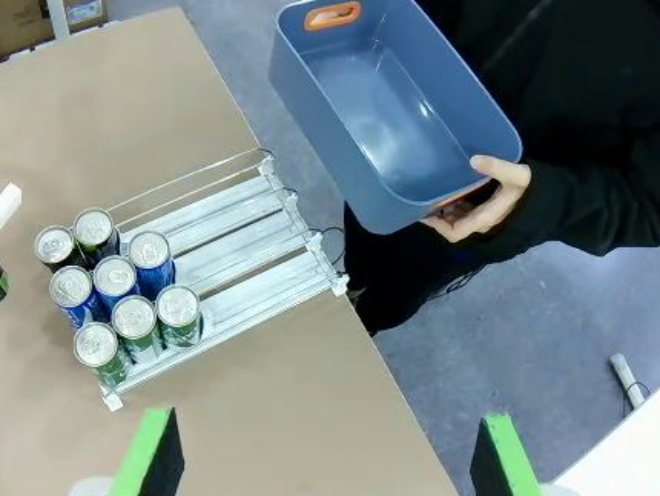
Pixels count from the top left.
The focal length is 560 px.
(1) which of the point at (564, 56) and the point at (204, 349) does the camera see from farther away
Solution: The point at (204, 349).
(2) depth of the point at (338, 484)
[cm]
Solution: 69.8 cm.
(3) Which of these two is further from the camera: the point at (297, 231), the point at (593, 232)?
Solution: The point at (297, 231).
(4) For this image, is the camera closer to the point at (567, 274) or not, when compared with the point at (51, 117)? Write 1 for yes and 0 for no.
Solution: 0
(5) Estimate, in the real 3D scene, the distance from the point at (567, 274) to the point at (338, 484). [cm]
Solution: 163.2 cm.
